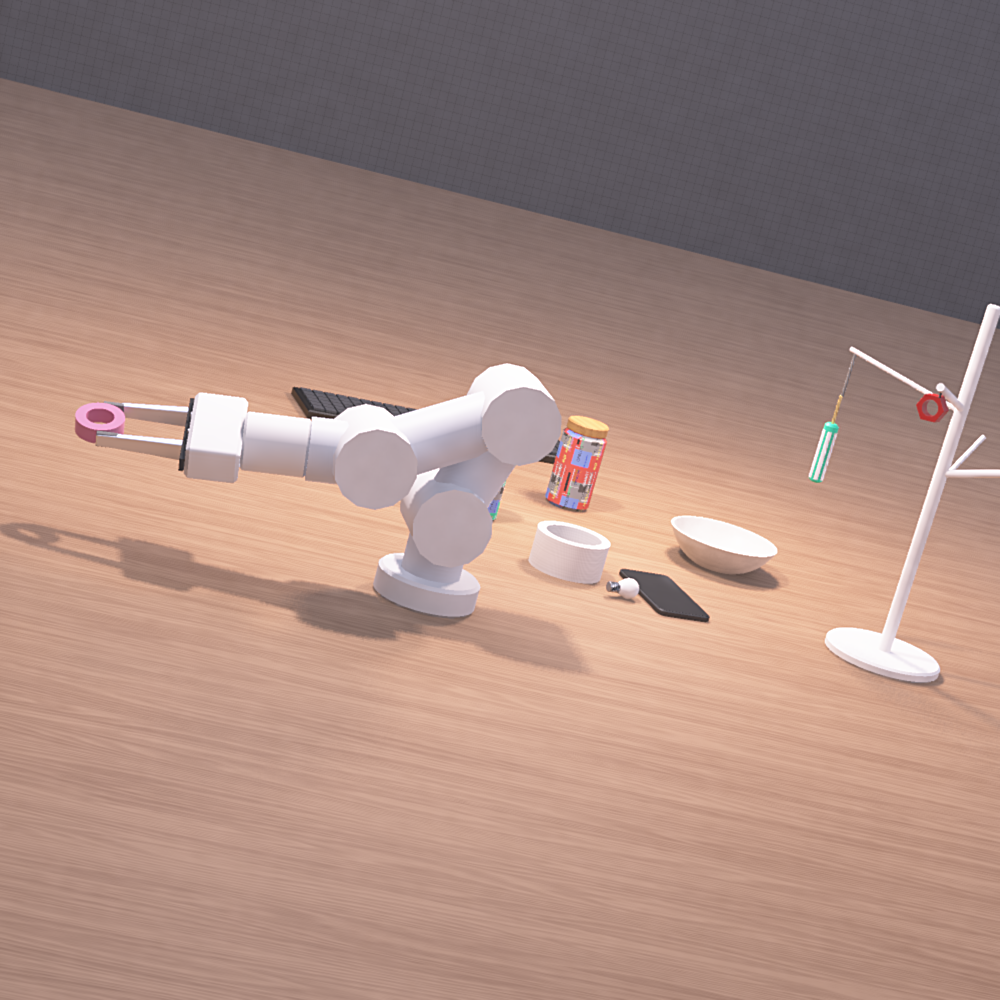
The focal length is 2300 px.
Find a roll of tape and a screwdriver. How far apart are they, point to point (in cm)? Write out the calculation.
Roll of tape: pixel (98, 414), depth: about 258.5 cm
Screwdriver: pixel (824, 448), depth: about 297.0 cm
Difference in the image plane: about 87.0 cm
Depth difference = 297.0 - 258.5 = 38.5 cm
Total distance = sqrt(difference in the image plane^2 + depth difference^2) = sqrt(87.0^2 + 38.5^2) = 95.1 cm
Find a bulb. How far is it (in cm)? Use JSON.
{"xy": [624, 588], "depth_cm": 291.5}
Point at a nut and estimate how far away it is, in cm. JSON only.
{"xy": [923, 407], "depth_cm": 281.2}
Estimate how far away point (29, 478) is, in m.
2.758
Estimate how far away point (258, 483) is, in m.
2.995
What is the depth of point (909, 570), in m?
2.926
